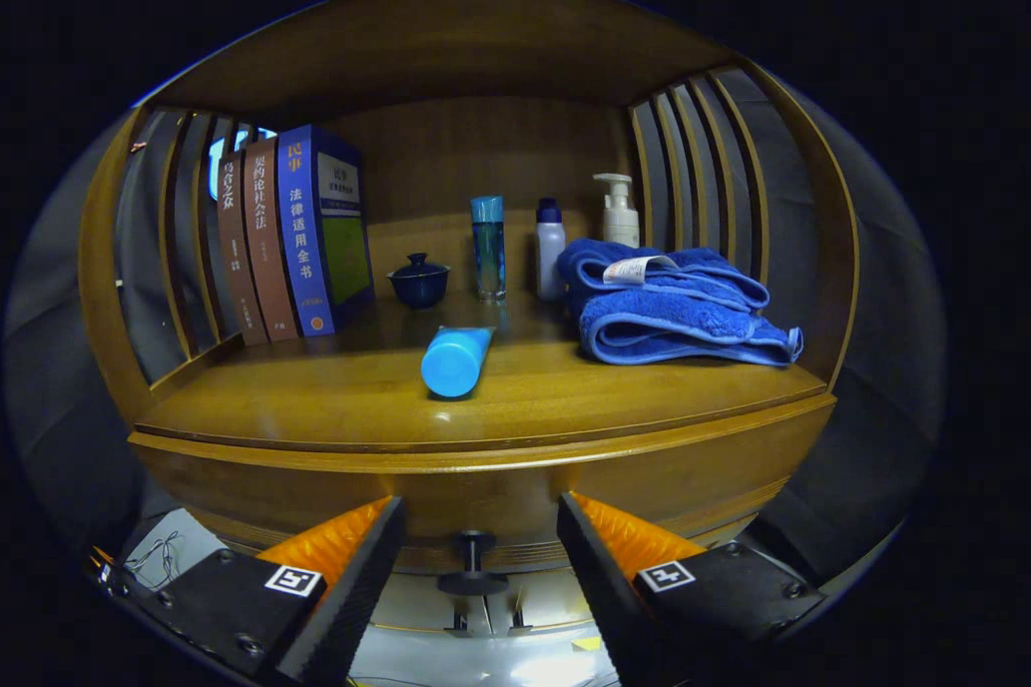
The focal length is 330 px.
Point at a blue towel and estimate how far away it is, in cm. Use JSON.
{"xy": [670, 318], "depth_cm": 16.9}
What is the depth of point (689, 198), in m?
0.265
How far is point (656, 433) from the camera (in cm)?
12.7
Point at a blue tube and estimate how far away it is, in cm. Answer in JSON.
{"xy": [457, 347], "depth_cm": 15.4}
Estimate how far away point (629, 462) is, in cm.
12.0
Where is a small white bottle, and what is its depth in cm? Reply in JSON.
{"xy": [550, 236], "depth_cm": 31.3}
